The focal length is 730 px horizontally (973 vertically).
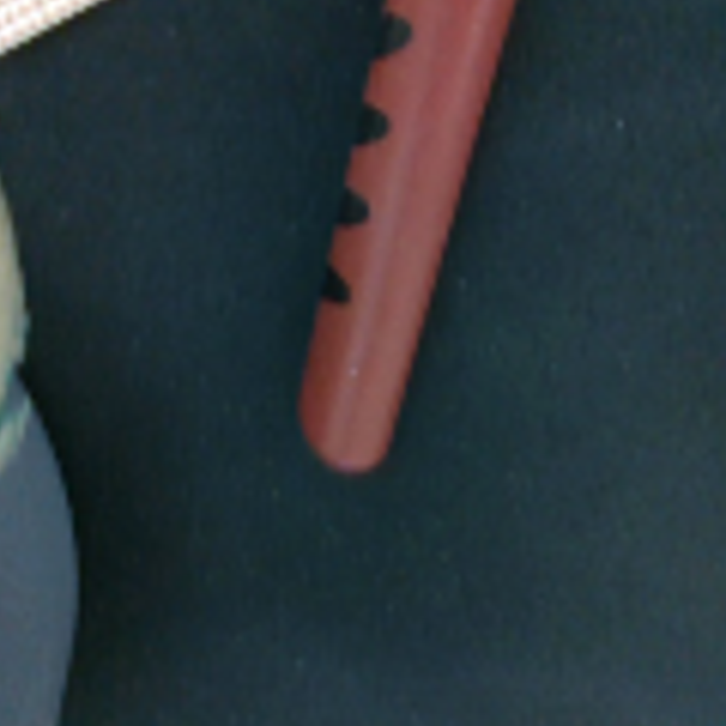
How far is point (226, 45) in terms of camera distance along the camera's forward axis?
0.143 metres

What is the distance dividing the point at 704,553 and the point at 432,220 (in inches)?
3.95

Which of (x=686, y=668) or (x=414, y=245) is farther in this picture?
(x=686, y=668)

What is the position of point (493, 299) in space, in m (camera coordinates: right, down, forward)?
(0.028, -0.010, 0.161)

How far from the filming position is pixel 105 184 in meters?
0.152

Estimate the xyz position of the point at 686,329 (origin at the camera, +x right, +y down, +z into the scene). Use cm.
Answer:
(7.1, -0.5, 16.3)

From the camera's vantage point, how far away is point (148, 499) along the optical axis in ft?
0.580

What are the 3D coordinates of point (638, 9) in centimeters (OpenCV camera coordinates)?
(5.2, -5.0, 14.2)

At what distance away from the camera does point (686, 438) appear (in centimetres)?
17.1

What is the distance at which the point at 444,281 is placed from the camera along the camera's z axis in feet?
0.523

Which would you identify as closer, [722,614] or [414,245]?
[414,245]

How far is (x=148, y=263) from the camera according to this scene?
157 mm

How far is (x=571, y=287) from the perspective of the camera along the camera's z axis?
16.0cm

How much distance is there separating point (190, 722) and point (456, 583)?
0.257 ft

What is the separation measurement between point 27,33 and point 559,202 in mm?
107

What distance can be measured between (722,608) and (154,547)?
0.465ft

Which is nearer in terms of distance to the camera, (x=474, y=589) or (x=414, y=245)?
(x=414, y=245)

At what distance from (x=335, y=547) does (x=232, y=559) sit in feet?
0.084

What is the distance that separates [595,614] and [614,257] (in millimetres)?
71

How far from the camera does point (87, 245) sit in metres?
0.156

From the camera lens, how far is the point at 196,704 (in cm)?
19.8
